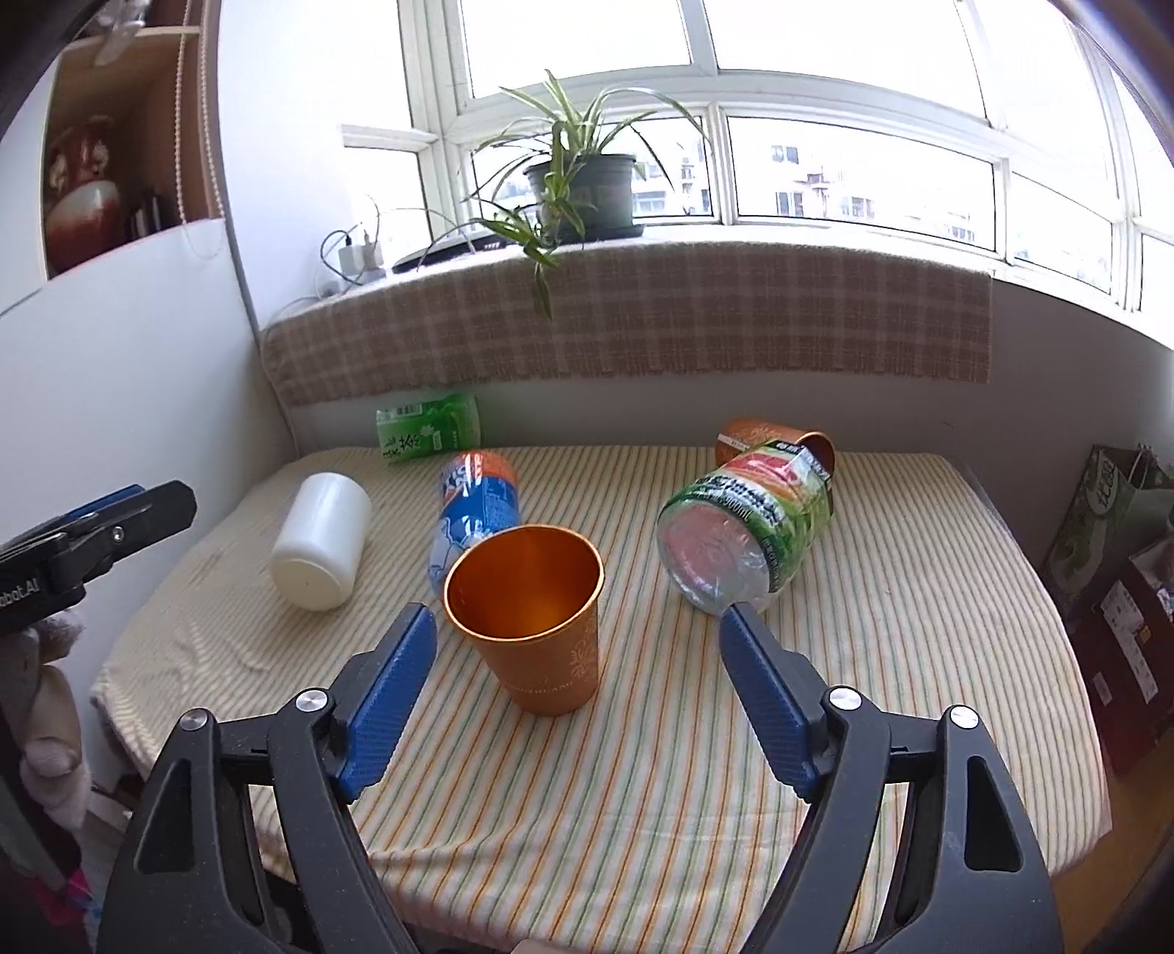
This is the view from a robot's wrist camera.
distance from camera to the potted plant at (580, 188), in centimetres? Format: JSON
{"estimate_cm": 46.3}
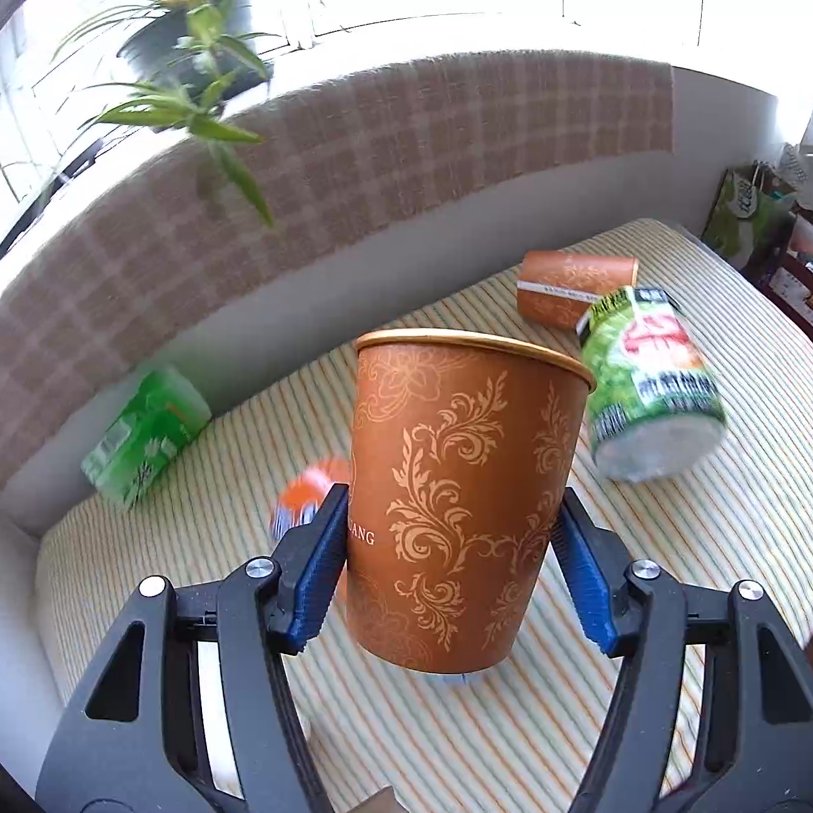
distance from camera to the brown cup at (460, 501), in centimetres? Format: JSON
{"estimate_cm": 8.1}
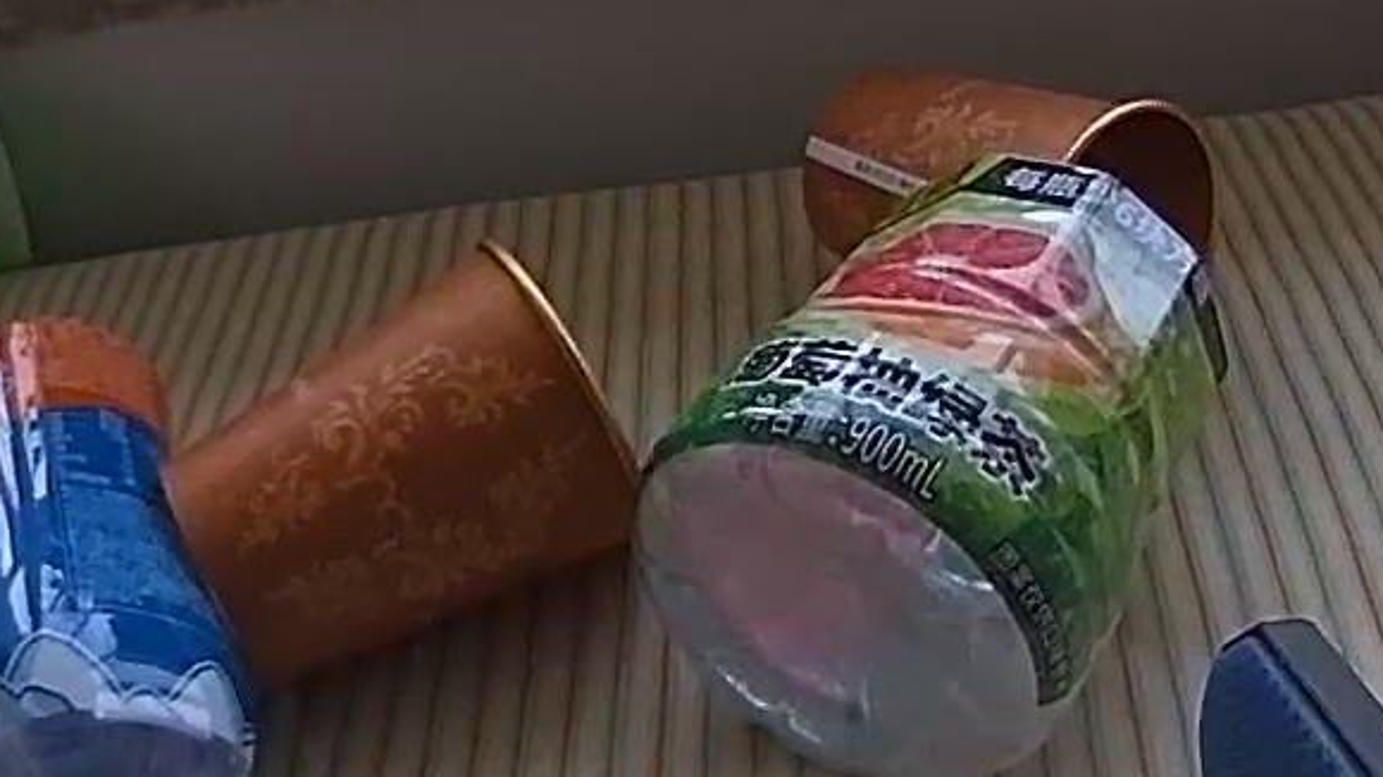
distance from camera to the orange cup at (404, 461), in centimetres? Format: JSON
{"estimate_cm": 27.6}
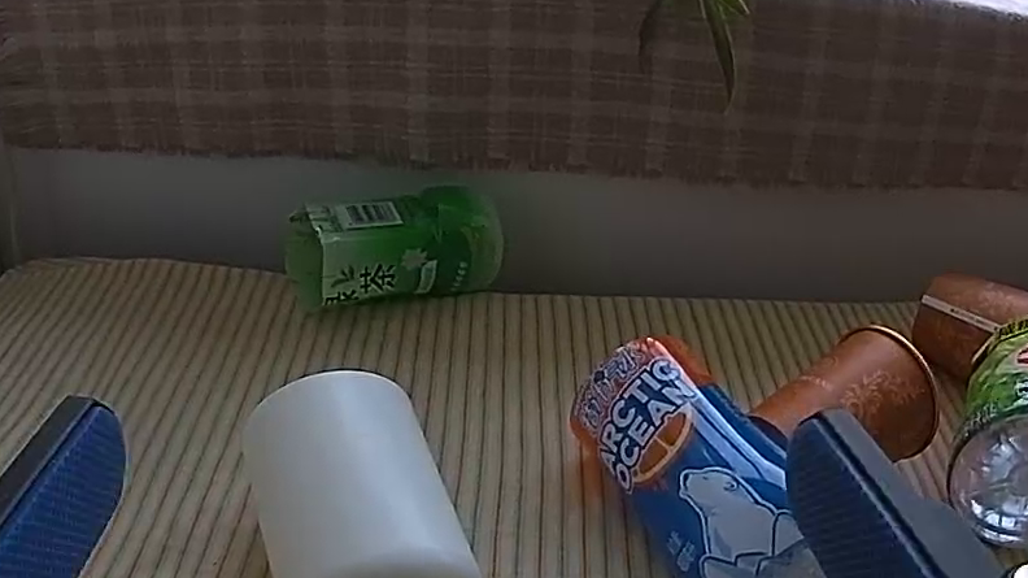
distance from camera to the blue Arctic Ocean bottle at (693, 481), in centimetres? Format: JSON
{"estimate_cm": 27.7}
